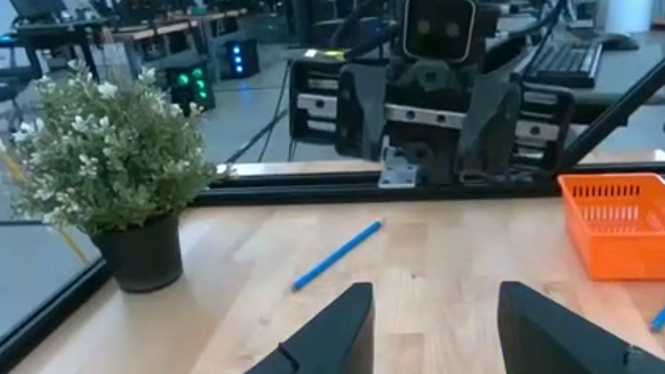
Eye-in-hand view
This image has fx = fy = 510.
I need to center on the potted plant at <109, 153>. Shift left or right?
left
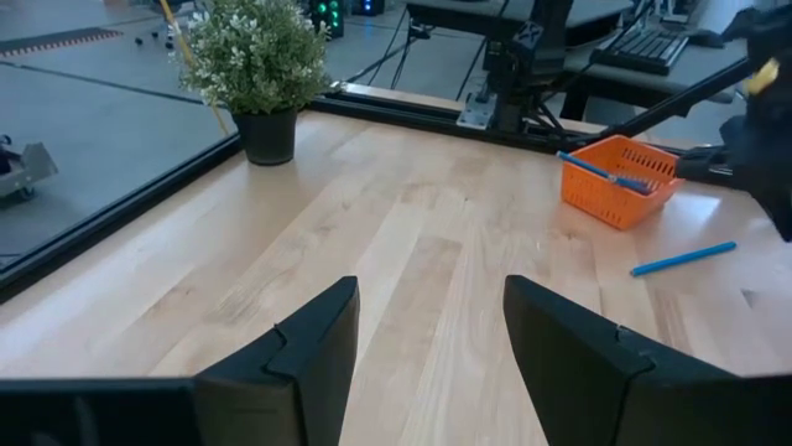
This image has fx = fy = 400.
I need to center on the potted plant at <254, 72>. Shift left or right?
left
